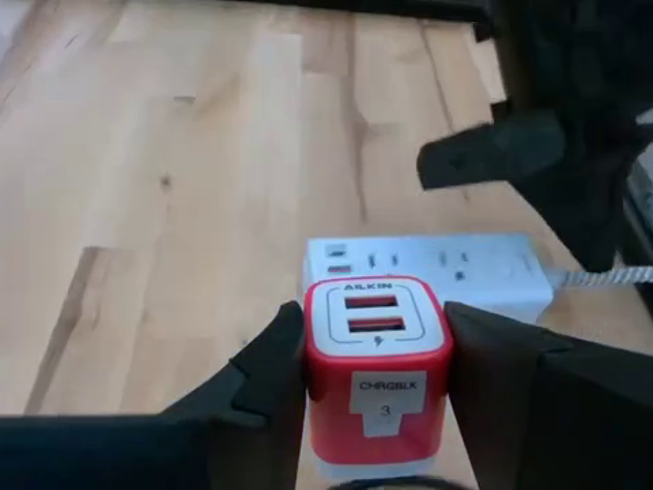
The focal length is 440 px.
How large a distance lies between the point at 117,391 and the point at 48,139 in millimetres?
207

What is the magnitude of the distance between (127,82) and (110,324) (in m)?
0.23

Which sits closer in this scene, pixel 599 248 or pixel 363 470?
pixel 363 470

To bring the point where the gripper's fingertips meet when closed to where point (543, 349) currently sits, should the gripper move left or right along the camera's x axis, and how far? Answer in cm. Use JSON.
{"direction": "right", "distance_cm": 2.4}

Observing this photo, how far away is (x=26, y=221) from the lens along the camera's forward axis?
27.5cm

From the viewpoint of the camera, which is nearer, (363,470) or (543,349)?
(543,349)

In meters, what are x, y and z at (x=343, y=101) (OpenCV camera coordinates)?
(0.015, -0.125, 0.384)

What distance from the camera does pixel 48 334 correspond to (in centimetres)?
23.4

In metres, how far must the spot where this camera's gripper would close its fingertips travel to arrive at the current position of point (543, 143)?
0.12

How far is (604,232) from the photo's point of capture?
236 mm

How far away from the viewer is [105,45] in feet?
1.31

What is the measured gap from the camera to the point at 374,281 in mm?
109

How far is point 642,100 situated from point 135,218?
0.28 m

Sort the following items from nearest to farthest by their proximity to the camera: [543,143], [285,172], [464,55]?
[543,143] < [285,172] < [464,55]

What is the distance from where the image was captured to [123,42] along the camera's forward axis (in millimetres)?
403

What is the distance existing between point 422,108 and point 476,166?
226 millimetres

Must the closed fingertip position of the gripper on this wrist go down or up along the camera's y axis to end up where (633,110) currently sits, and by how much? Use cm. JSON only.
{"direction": "up", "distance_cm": 8.1}

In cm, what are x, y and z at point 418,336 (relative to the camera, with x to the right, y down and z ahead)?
(1.9, 1.9, 9.2)

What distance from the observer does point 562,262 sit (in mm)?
302

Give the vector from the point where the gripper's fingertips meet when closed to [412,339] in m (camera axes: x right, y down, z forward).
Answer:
(0.009, 0.000, -0.017)

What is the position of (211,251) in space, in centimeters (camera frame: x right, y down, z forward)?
(-7.2, 0.4, 27.7)

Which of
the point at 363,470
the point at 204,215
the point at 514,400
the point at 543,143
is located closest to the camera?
the point at 514,400

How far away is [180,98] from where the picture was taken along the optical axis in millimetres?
364

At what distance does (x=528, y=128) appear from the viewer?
17.3 centimetres

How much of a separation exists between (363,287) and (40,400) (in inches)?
7.71

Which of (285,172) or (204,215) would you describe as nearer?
(204,215)

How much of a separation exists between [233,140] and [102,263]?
13.5 centimetres
